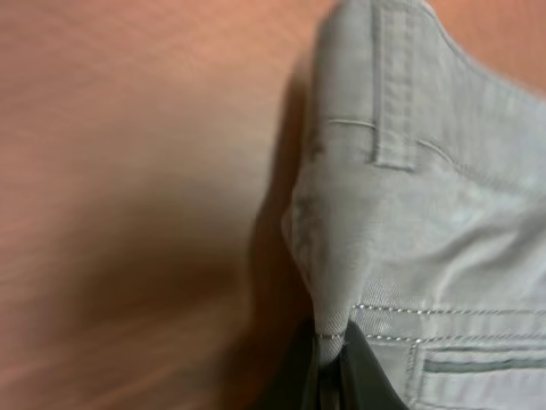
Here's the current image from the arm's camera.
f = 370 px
- Camera view: the cloth at (489, 216) left or right of the gripper? Use a full sentence.
- Relative to the gripper, the cloth at (489, 216) is on the right.
- Teleop check — nudging the hand 0.09 metres forward, would it still be short of the cloth at (489, 216)? True or false?
- False.
- Relative to the claw's center line in the wrist camera, how far up or down is the cloth at (489, 216)? Use a full sentence.
- In the gripper's own frame, the cloth at (489, 216)'s up/down displacement from the approach line is 0.005 metres up.
